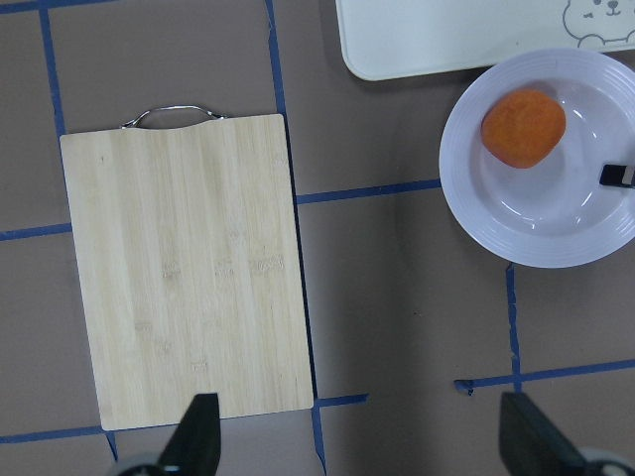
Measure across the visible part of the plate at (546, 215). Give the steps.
True size ≈ 22.6 cm
Opposite edges: (537, 51), (537, 266)
Apparent size = 266 − 51 = 215 px
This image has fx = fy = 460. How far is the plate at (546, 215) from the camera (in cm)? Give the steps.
Depth = focal length × true size / apparent size = 460 × 22.6 / 215 = 48.4 cm
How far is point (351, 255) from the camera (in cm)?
52.3
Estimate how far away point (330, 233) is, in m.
0.520
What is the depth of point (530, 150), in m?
0.459
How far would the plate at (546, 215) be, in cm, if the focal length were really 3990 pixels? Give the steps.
Depth = focal length × true size / apparent size = 3990 × 22.6 / 215 = 419.4 cm
